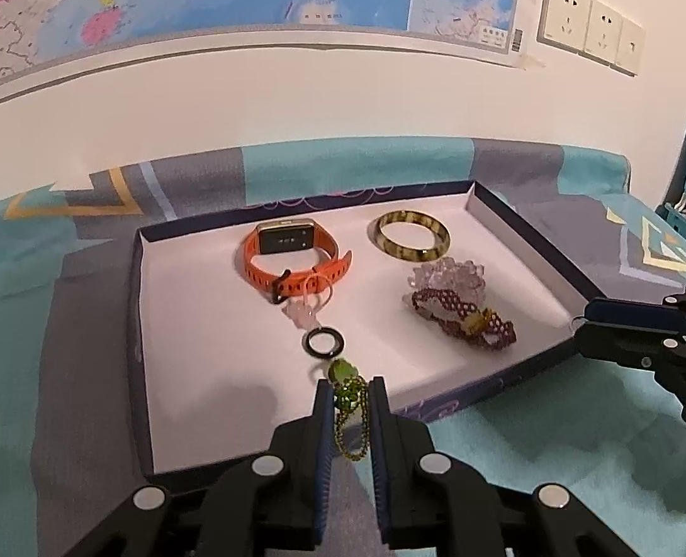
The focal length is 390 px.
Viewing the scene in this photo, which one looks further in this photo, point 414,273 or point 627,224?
point 627,224

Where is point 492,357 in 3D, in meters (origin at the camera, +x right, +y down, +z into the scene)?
(0.092, 0.048, 0.223)

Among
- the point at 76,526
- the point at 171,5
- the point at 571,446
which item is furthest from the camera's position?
the point at 171,5

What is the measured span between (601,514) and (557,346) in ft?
0.334

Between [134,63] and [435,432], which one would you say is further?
[134,63]

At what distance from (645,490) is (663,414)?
0.067 metres

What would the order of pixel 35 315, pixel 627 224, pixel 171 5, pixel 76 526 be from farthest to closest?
pixel 627 224 → pixel 171 5 → pixel 35 315 → pixel 76 526

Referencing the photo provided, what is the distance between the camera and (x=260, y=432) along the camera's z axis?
17.5 centimetres

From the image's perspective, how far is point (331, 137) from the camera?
360 millimetres

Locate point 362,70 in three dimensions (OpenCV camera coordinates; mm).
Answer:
(18, -198, 330)

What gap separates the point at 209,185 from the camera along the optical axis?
1.073 feet

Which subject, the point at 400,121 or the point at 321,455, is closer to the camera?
the point at 321,455

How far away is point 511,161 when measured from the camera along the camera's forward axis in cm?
43.3

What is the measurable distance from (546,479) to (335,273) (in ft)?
0.591

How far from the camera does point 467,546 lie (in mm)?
49

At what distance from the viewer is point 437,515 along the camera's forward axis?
62 millimetres

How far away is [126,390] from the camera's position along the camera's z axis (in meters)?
0.184

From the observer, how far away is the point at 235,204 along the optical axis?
34.8cm

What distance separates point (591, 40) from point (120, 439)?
63.4 cm

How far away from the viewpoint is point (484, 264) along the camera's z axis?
295 mm

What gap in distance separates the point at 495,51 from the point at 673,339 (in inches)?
14.45

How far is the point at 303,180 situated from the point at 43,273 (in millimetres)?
251

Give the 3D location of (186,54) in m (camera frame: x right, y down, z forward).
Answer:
(-0.131, -0.189, 0.266)
